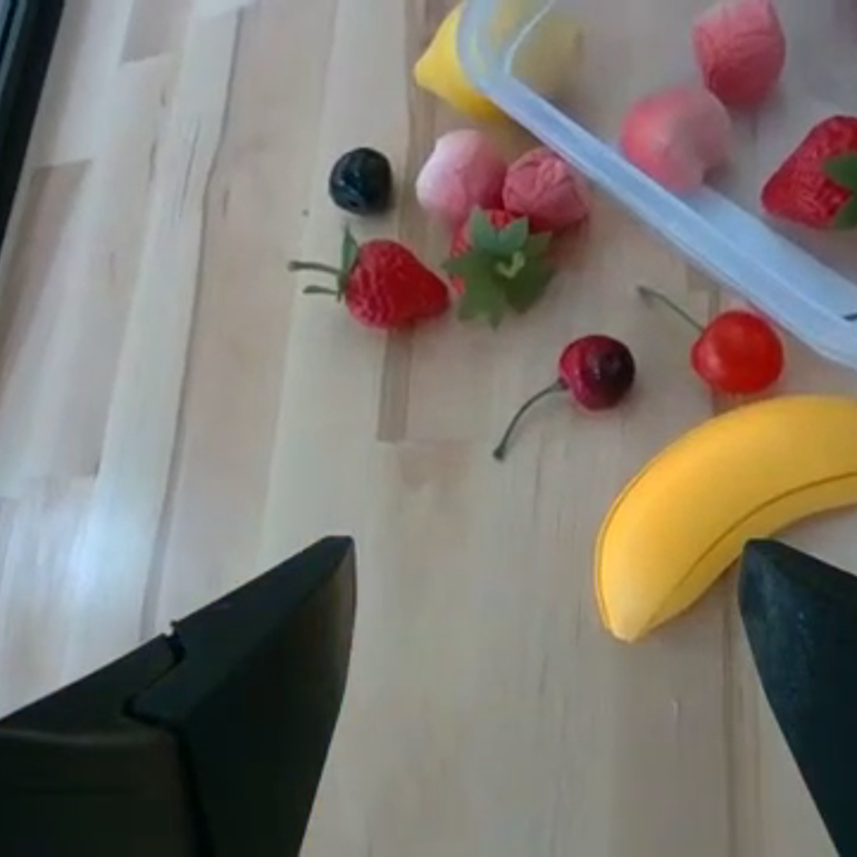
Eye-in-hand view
Please report the left/right offset of the yellow banana from the gripper.
A: left 0.061m B: right 0.061m
B: right 0.061m
Camera distance of the yellow banana?
A: 0.411m B: 0.863m C: 0.196m
C: 0.196m
